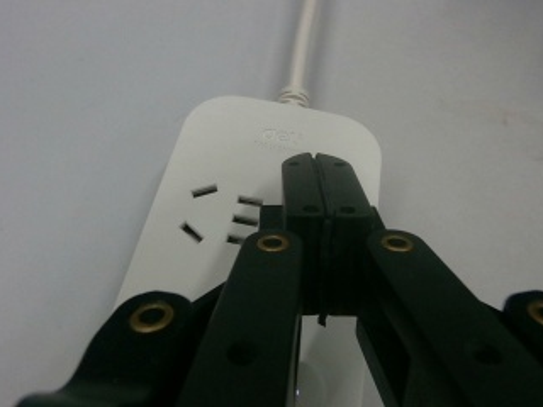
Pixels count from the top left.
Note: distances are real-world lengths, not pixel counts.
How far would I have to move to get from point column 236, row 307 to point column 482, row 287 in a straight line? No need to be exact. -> 11 cm.
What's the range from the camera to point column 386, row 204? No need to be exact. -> 15 cm.
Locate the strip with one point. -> column 218, row 153
